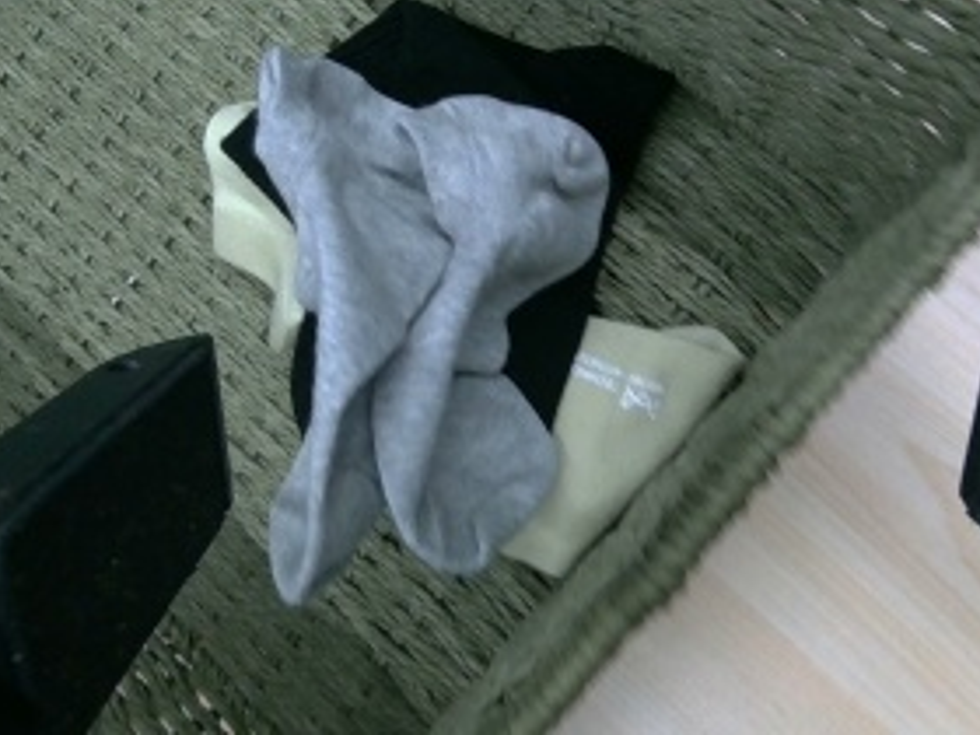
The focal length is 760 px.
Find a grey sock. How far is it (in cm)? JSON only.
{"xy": [509, 159], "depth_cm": 20.0}
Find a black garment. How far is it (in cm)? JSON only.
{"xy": [428, 61], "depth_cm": 23.6}
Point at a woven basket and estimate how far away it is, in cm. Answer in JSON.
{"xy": [26, 43], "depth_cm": 29.2}
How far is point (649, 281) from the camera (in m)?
0.245
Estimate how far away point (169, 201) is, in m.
0.275
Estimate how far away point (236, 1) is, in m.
0.281
